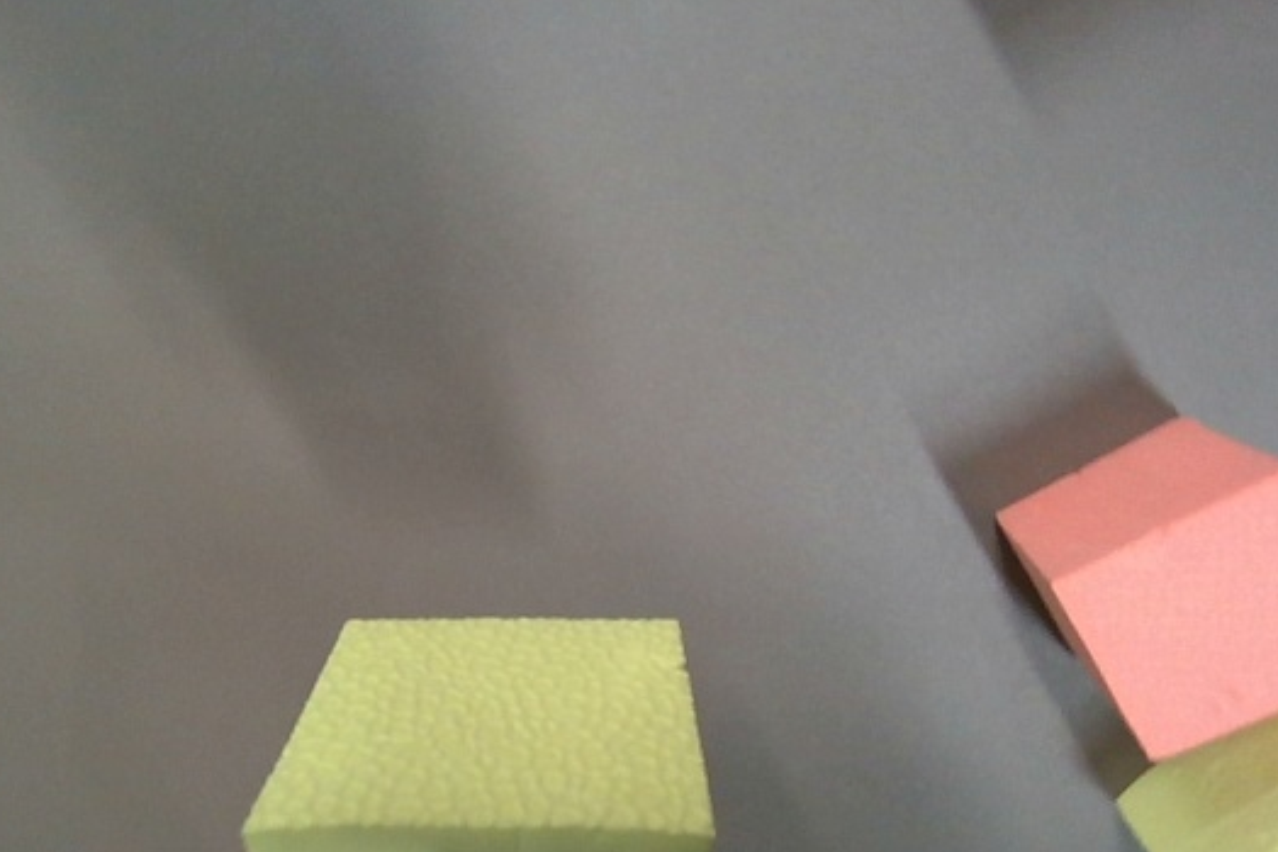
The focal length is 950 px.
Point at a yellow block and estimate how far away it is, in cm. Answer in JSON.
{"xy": [480, 833], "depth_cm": 11.7}
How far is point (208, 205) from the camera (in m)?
0.303
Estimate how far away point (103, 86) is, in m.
0.296
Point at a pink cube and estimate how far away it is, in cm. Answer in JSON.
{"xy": [1176, 558], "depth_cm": 23.0}
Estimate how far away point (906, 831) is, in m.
0.335
